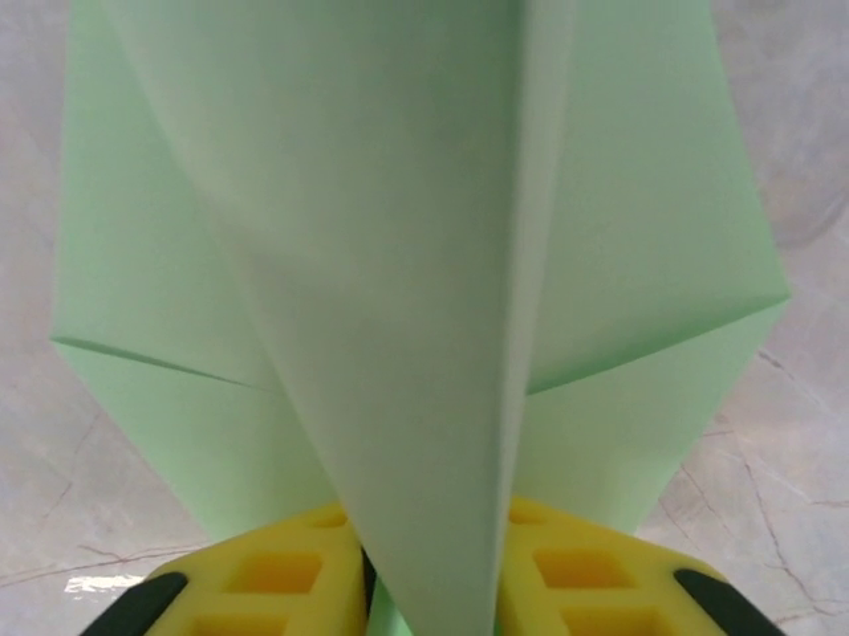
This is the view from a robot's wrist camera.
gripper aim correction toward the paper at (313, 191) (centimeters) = 2 to the left, then 6 up
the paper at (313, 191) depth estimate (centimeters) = 7
